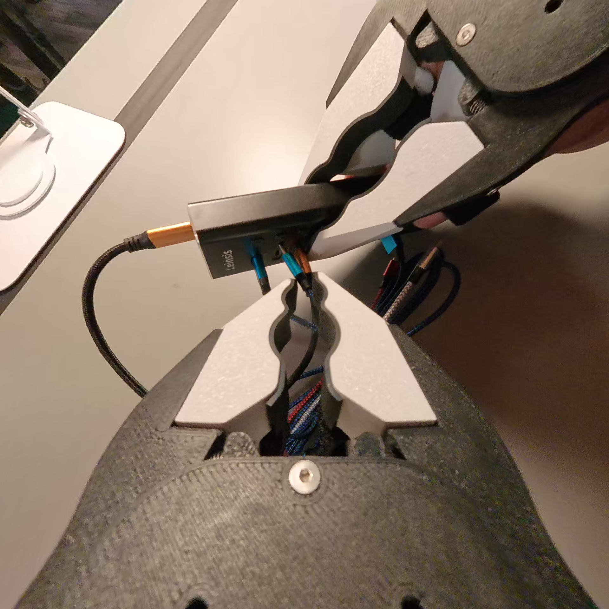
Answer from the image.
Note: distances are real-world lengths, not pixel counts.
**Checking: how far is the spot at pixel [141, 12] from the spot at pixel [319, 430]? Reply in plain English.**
Somewhere around 57.9 cm.

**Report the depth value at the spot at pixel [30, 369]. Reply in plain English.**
That's 22.8 cm.

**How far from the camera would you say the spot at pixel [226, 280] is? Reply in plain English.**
Approximately 22.4 cm.

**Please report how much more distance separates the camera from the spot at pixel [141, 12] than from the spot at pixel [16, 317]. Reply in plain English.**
Roughly 11.1 cm farther from the camera.

